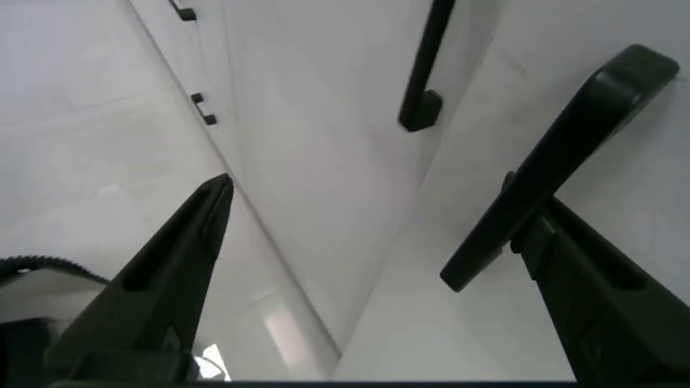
[request] What's the depth to the spot at pixel [30, 140]? Reply in plain English.
[reply] 0.927 m.
[request] Estimate the camera's range to the spot at pixel [135, 210]. Reply in plain English.
[reply] Close to 0.815 m.
[request] distance from camera to the spot at pixel [108, 60]? Reply in plain English.
[reply] 1.110 m.
[request] Depth of the spot at pixel [201, 47] from the viewer? Reply in plain English.
[reply] Somewhere near 0.634 m.
[request] What's the distance to the spot at pixel [421, 54] from the camera position? Reply in plain English.
[reply] It's about 0.163 m away.
[request] is the camera less than 0.11 m away from the spot at pixel [436, 300]
(Y/N)
[reply] N
